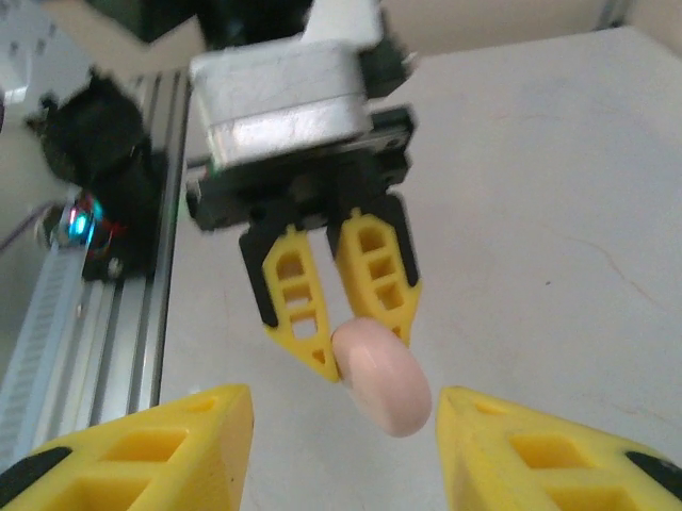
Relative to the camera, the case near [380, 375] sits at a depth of 14.3 cm.
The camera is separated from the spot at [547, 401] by 30.8 cm.
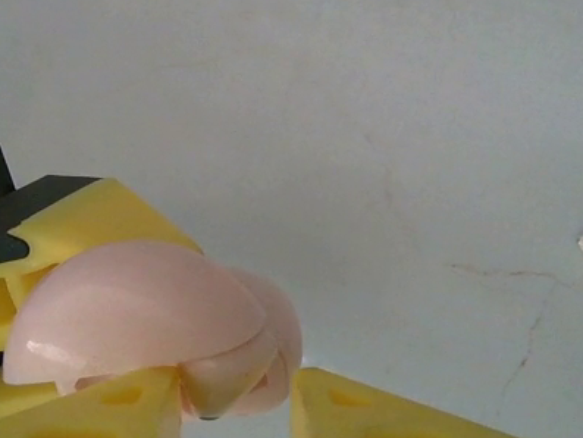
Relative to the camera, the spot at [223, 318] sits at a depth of 8.9 cm.
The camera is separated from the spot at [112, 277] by 8.7 cm.
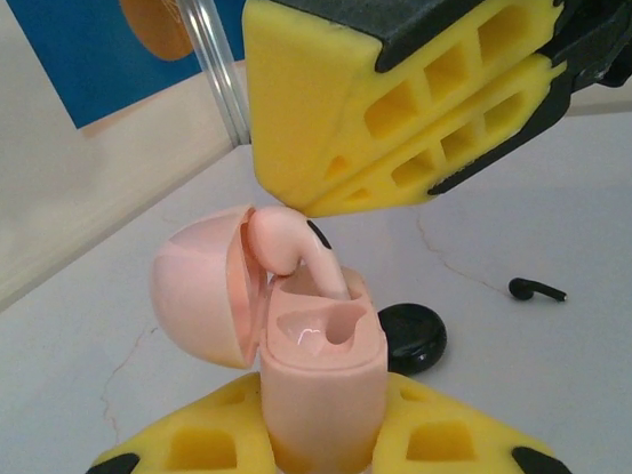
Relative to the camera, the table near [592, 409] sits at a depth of 21.1 cm.
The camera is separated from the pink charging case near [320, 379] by 6.5 cm.
